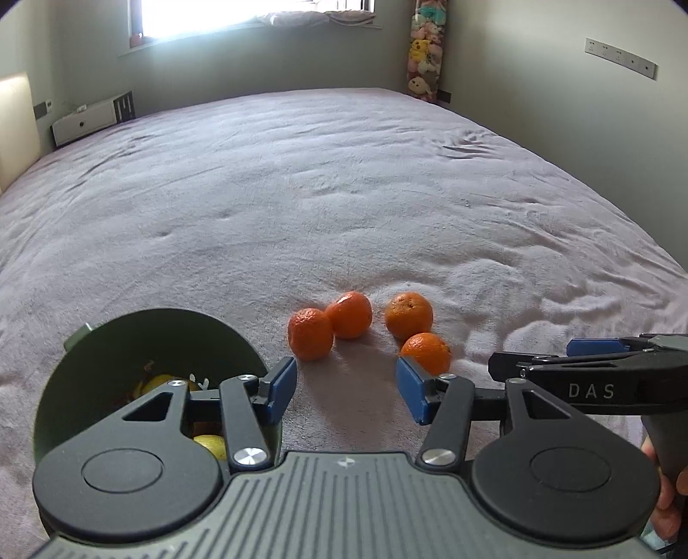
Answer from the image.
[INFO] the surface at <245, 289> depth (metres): 0.349
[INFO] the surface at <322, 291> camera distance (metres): 0.351
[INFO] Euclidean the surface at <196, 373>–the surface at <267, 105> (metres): 1.131
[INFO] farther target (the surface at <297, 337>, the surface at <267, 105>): surface at <267, 105>
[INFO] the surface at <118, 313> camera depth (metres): 0.311
